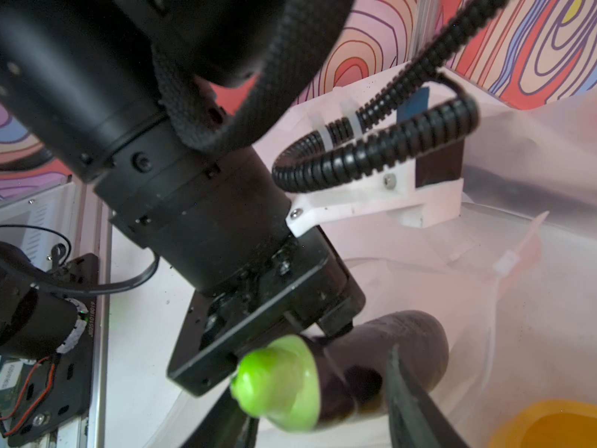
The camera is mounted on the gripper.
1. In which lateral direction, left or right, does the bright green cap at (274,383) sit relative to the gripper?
left
